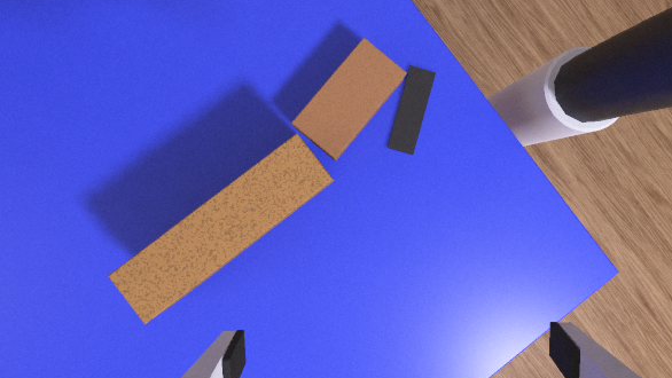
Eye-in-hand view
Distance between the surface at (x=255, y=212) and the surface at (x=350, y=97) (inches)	5.6
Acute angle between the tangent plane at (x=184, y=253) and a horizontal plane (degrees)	0
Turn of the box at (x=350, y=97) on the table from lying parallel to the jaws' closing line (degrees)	49
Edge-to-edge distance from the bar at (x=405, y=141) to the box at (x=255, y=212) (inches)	2.5
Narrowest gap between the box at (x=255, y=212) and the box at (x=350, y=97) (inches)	0.2
